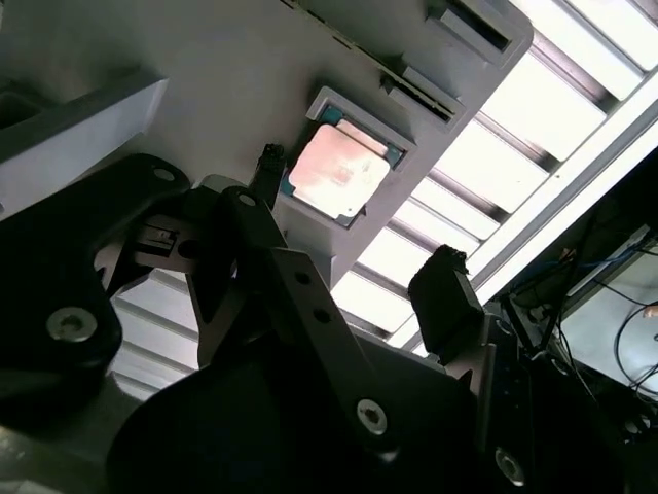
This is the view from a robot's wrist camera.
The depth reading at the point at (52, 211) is 3.1 inches.
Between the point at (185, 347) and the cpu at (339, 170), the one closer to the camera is the cpu at (339, 170).
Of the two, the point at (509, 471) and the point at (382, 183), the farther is the point at (382, 183).
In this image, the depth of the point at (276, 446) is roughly 2.4 inches.
